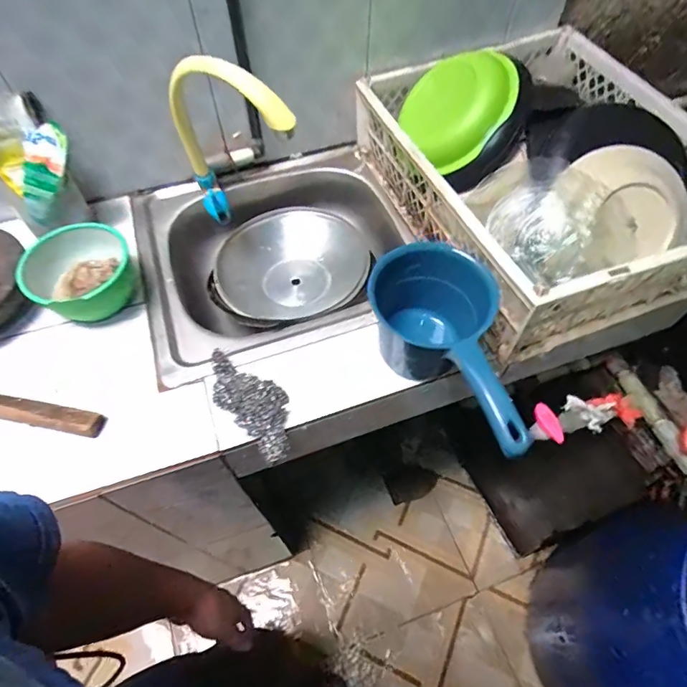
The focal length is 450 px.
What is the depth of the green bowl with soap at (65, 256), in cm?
61.6
